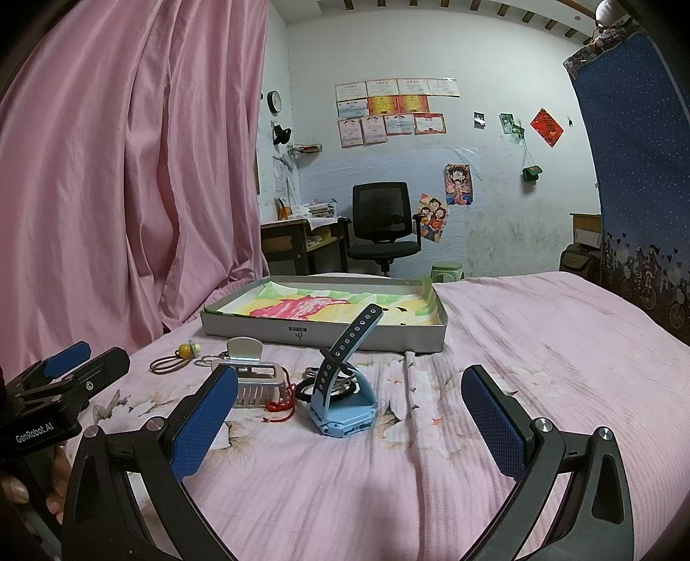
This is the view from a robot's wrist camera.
Find the depth of the point @ (345, 311). I need it in meters. A rough figure will do. Use a full sentence.
The point @ (345, 311) lies at roughly 0.44m from the camera.

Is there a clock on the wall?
Yes, a small round clock hangs on the wall near the curtain.

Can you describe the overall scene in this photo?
This is a bedroom seen from just above a bed with a pink floral cover, where a shallow grey box and some small accessories are lying. A pink curtain hangs on the left and a dark blue patterned cloth hangs on the right. At the back there is a desk, a black chair and a pale wall with papers and pictures on it.

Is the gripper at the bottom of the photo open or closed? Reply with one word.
Open

i need the depth for the pink floral bedspread @ (538, 327)
I need it in meters. A rough figure will do. Use a full sentence.
The distance from the camera to the pink floral bedspread @ (538, 327) is 0.32m.

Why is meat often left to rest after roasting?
So it keeps more of its juices

